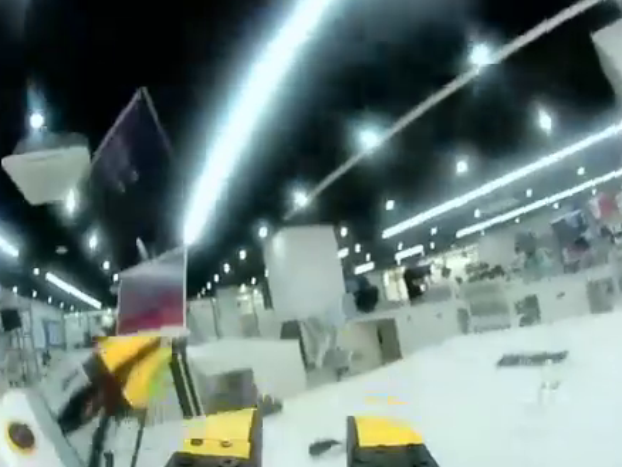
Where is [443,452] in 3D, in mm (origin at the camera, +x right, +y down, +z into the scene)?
(144, 230, 234)

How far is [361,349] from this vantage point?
344.9 centimetres

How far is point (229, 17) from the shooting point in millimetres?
1648

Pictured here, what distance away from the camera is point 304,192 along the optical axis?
4.397 meters

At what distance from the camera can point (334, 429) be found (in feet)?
1.240

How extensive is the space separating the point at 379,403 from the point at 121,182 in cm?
90.8

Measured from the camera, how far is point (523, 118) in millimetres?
2961

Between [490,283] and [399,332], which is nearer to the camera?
[490,283]

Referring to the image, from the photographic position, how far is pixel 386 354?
3294 mm

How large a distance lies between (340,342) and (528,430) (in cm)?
352.2

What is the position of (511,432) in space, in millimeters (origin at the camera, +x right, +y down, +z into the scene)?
(225, 212, 221)

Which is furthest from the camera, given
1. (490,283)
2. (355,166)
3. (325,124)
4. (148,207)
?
(355,166)

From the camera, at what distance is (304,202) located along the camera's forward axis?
455.3cm

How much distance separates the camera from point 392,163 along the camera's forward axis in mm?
4032

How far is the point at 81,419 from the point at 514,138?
4655mm

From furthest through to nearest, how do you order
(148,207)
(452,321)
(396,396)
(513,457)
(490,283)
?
(452,321) > (490,283) > (148,207) > (396,396) > (513,457)

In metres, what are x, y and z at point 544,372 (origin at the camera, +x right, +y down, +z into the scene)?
(0.388, 0.216, 0.343)

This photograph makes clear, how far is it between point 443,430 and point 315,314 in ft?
14.084

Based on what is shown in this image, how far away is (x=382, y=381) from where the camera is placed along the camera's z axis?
0.613 meters

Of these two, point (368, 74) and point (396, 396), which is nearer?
point (396, 396)

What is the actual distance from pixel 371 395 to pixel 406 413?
0.506 ft

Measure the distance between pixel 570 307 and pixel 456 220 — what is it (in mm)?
3462

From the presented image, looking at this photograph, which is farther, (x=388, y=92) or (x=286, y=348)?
(x=388, y=92)
